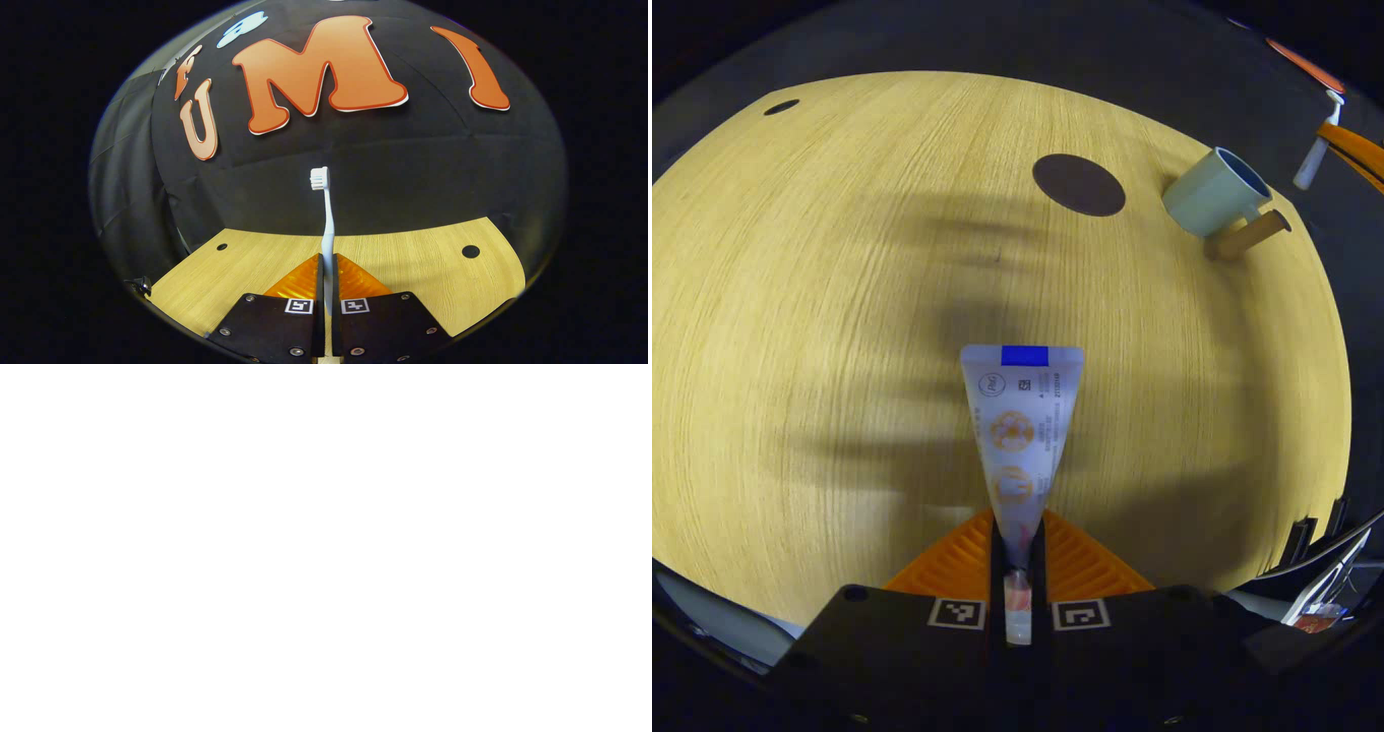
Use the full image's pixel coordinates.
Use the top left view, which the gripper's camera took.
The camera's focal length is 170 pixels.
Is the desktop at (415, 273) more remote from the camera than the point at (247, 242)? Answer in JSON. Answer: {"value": false}
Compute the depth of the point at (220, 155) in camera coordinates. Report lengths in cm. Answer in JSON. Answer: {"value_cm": 41.7}
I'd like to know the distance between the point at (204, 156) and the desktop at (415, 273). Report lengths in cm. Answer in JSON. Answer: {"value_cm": 71.0}
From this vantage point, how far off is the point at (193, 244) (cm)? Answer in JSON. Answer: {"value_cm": 51.3}
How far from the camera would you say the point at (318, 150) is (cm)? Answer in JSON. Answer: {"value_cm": 33.3}
